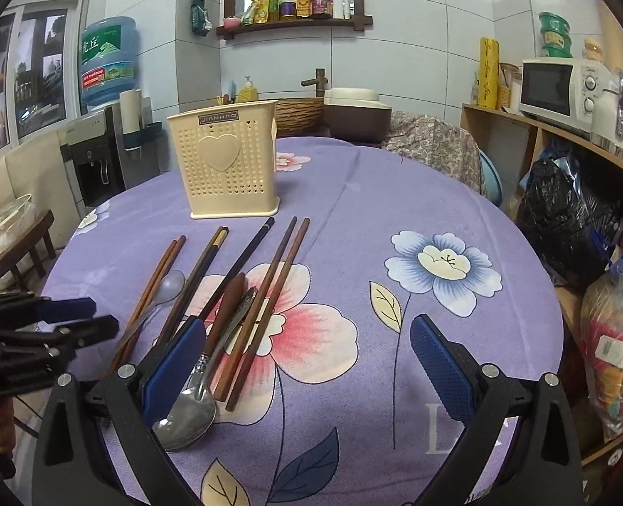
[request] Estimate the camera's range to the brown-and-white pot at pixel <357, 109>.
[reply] 69.5 cm.
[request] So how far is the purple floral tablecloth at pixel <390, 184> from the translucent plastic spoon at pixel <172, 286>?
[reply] 38.9 cm.
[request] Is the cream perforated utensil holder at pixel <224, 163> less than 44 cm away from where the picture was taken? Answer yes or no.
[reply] Yes.
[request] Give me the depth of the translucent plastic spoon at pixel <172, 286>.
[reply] 23.1 cm.
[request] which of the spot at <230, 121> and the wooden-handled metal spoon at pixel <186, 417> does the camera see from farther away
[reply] The spot at <230, 121>.
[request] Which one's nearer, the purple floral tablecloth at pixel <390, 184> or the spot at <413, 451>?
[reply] The spot at <413, 451>.
